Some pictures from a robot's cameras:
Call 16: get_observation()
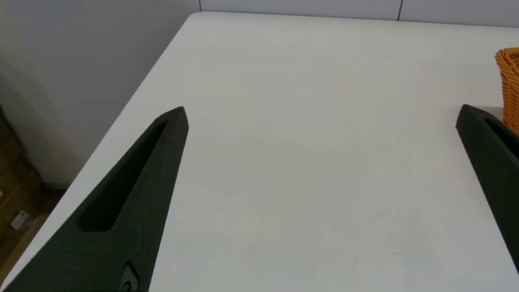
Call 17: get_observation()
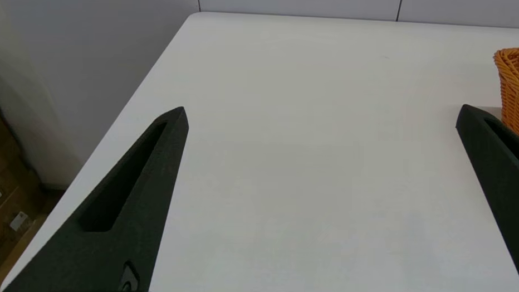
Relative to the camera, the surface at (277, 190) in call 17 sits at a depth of 372 mm.
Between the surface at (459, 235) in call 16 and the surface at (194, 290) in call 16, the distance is 245 mm.
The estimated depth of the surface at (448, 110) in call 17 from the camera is 465 mm.
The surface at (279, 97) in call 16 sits 490 mm from the camera.
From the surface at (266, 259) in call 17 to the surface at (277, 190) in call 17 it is 78 mm.
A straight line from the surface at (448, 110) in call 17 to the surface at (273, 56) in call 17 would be 275 mm long.
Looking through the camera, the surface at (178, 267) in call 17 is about 315 mm away.
